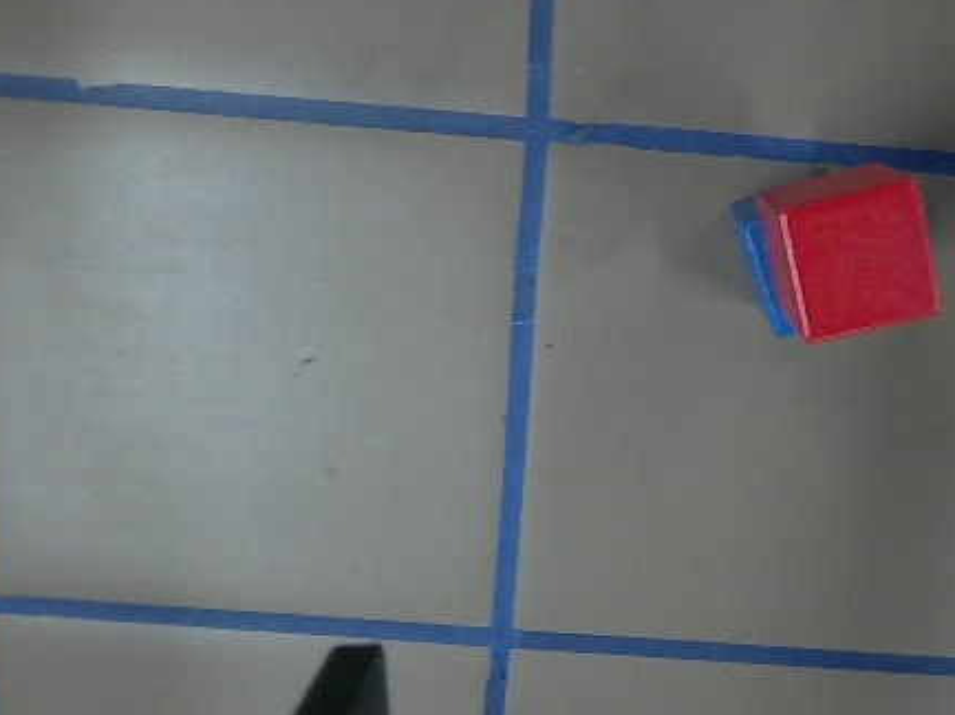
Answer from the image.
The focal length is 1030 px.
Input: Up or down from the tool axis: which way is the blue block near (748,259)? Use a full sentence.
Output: In the tool frame, the vertical direction toward the blue block near (748,259) is up.
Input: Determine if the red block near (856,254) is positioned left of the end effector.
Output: no
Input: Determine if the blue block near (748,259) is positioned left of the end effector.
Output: no
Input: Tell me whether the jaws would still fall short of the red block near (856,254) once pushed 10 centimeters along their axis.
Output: yes
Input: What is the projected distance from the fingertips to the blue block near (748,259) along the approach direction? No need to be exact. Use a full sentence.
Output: The axial distance from the jaws to the blue block near (748,259) is 25 centimeters.
